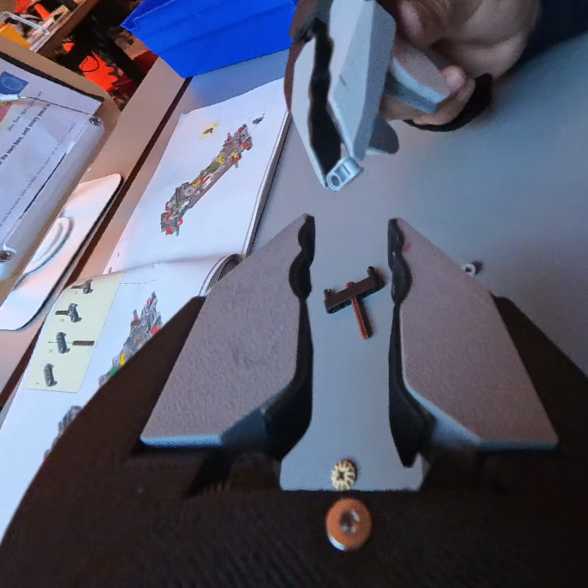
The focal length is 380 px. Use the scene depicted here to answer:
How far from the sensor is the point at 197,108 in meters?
0.508

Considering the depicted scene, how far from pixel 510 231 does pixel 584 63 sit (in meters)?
0.140

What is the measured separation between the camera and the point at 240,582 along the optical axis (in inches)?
1.97

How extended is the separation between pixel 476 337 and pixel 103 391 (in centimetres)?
7.4

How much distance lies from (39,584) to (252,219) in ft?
0.952

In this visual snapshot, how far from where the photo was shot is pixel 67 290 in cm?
39.5

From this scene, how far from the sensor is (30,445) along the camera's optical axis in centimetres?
33.6

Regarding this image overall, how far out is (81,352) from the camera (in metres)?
0.350

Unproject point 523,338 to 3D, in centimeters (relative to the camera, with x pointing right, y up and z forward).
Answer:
(5.0, -0.9, 7.7)

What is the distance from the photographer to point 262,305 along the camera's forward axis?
0.094 meters

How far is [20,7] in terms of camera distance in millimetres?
3792

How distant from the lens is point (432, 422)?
2.64 inches

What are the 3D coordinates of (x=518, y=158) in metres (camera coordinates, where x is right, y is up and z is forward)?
(0.142, 0.086, 0.213)

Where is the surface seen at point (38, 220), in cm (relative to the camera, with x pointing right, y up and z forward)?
(-24.1, 7.6, 41.0)

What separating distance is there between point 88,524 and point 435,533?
0.048m

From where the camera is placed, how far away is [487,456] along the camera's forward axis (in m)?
0.061
